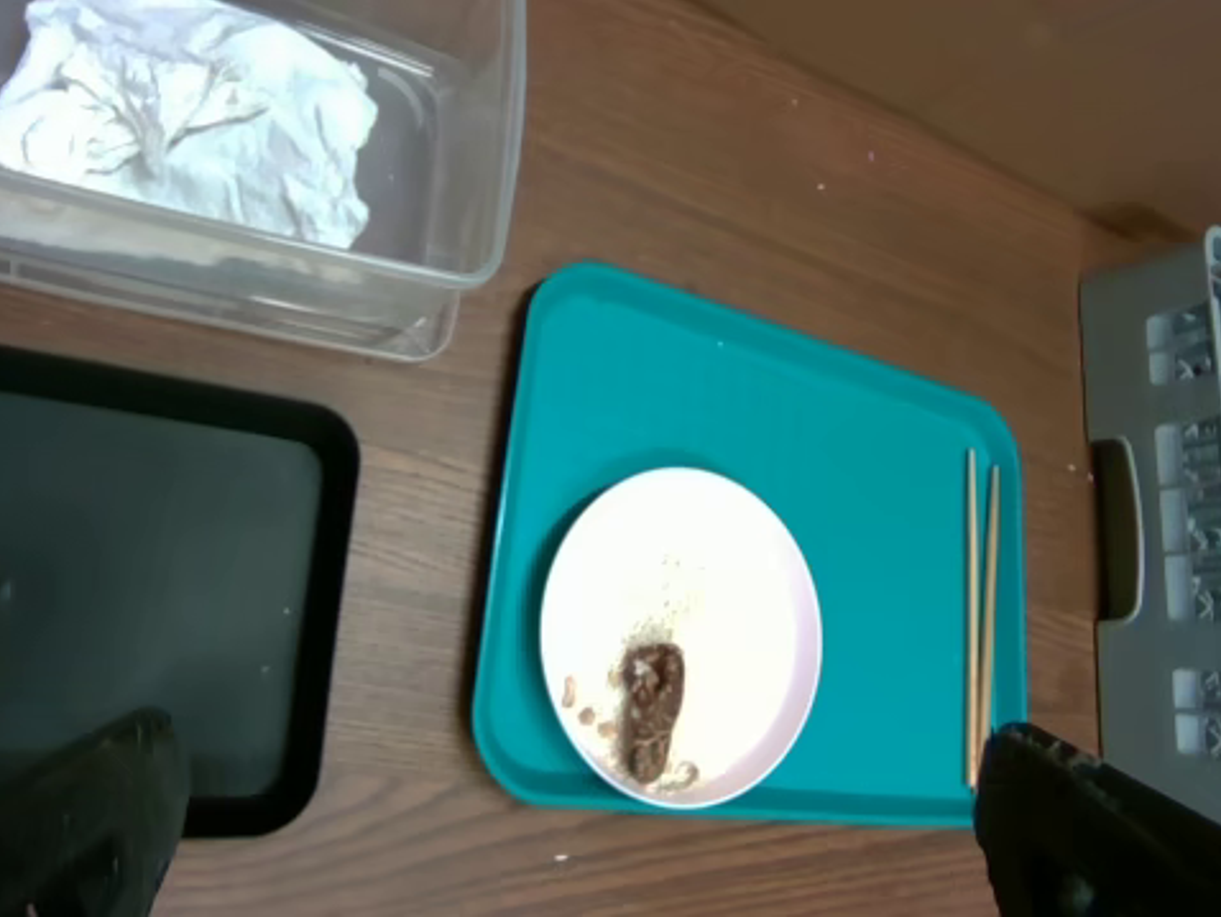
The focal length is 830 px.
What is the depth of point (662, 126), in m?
0.555
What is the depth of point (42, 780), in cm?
7.2
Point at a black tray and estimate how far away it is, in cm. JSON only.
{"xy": [57, 524], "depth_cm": 35.6}
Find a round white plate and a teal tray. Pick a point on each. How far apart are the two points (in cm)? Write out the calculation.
Round white plate: pixel (680, 568), depth ~ 48.2 cm
Teal tray: pixel (665, 381), depth ~ 51.3 cm
Gap across the image ~ 11.1 cm
Depth gap = 51.3 - 48.2 = 3.1 cm
Total distance = sqrt(gap across the image**2 + depth gap**2) = sqrt(11.1**2 + 3.1**2) = 11.5 cm
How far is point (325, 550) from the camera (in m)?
0.399
